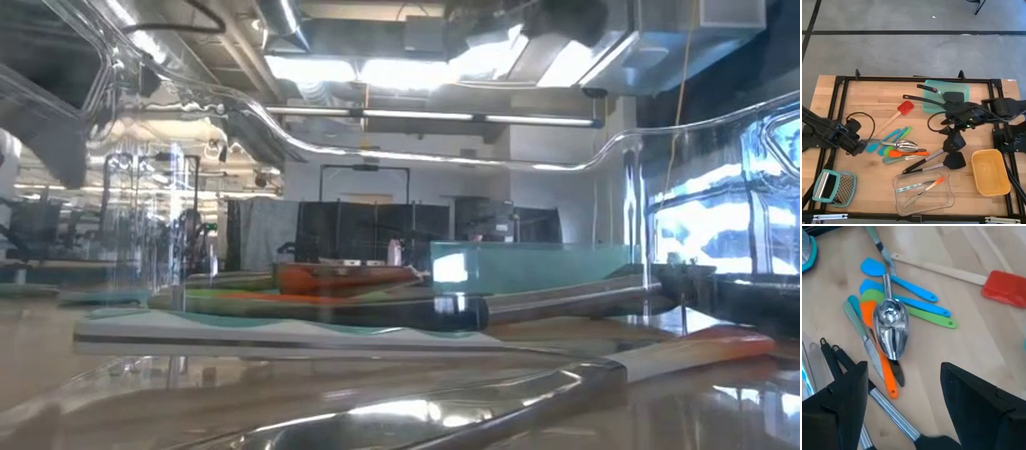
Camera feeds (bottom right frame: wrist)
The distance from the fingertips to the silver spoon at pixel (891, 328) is 26 centimetres.
